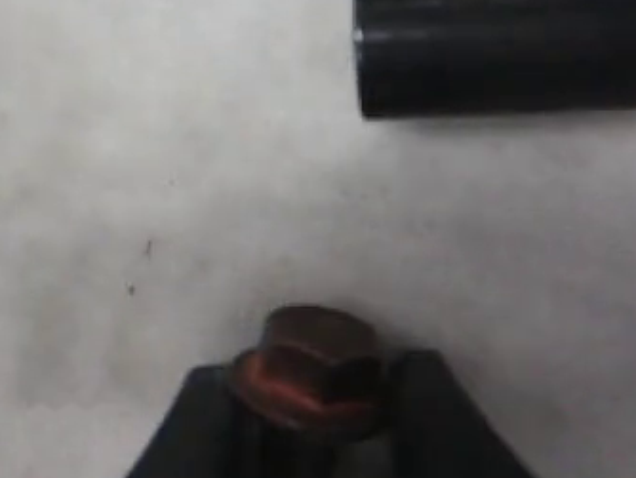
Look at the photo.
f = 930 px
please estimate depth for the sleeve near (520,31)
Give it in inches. 3.9 inches
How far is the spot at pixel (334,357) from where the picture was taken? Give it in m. 0.102 meters
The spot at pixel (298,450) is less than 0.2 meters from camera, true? Yes
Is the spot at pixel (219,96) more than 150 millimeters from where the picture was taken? No
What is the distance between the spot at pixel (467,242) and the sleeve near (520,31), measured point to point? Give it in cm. 3.0 centimeters
